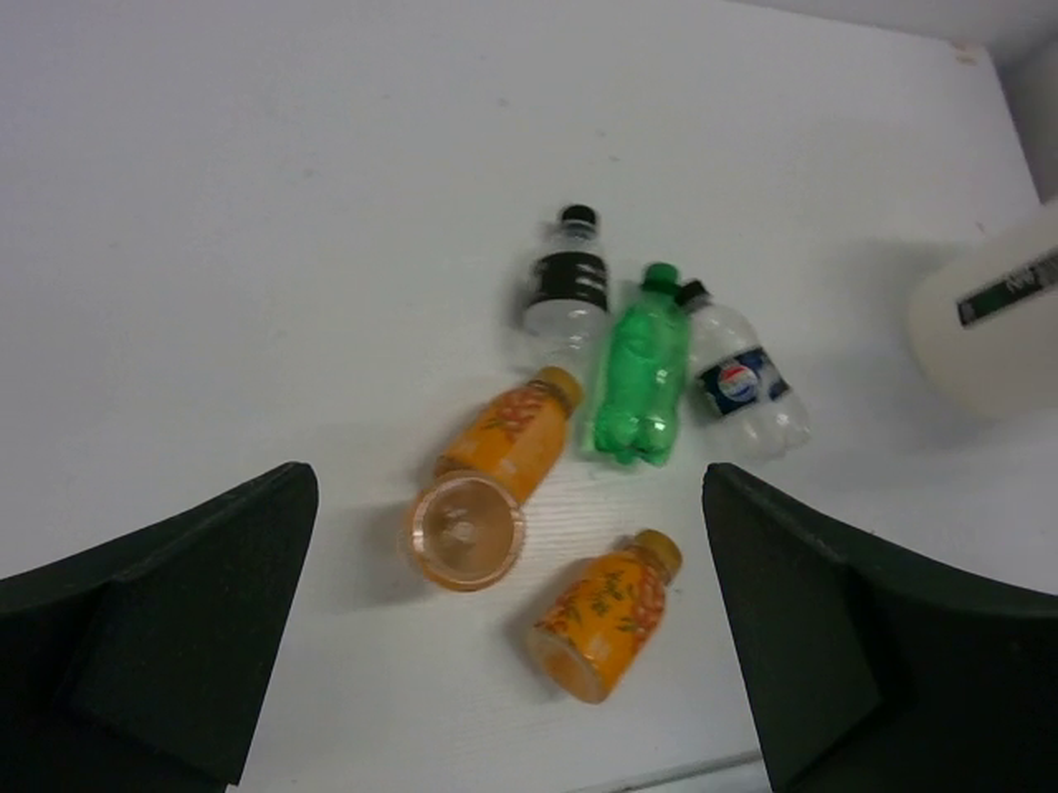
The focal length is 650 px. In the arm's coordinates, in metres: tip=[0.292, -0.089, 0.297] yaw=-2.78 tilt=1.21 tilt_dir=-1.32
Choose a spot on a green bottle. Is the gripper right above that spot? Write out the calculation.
Green bottle: at (637, 372)
Going straight down, the gripper lands at: (414, 546)
Error right in the picture ≈ 0.162 m
Error up in the picture ≈ 0.135 m
Picture right, in the arm's axes = (cos(yaw), sin(yaw)) = (cos(-2.78), sin(-2.78)) = (-0.935, -0.354)
Picture up, in the arm's axes = (-sin(yaw), cos(yaw)) = (0.354, -0.935)
Move = error right * picture right + error up * picture up = 0.162 * (-0.935, -0.354) + 0.135 * (0.354, -0.935) = (-0.104, -0.184) m
New position = tip + move = (0.292, -0.089) + (-0.104, -0.184) = (0.188, -0.273) m
Distance to move = sqrt((-0.104)^2 + (-0.184)^2) = 0.211 m
Lined up (within 0.02 m)? 0.211 >= 0.02, so no
